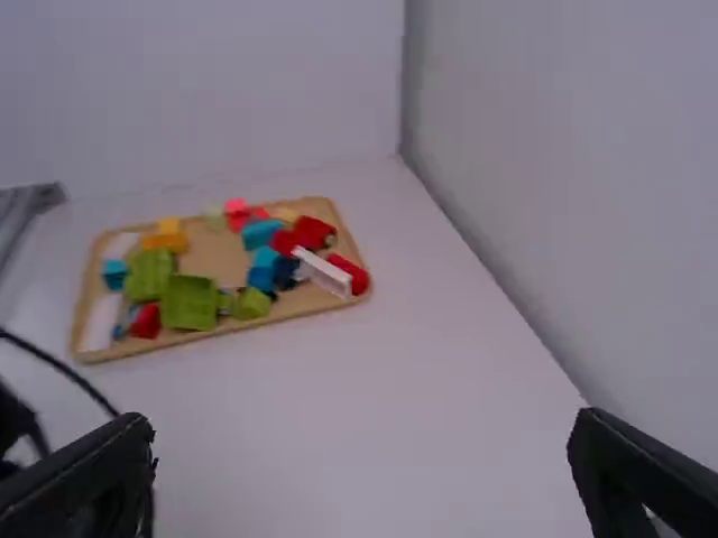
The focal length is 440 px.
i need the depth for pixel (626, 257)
0.420 meters
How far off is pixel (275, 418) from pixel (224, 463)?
0.064 meters
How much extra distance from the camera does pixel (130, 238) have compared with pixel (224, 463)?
0.261 meters
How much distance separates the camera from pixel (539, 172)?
0.526 meters
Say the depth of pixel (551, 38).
0.466 meters
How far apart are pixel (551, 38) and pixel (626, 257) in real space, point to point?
0.246 meters
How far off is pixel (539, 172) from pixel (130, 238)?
0.596 meters
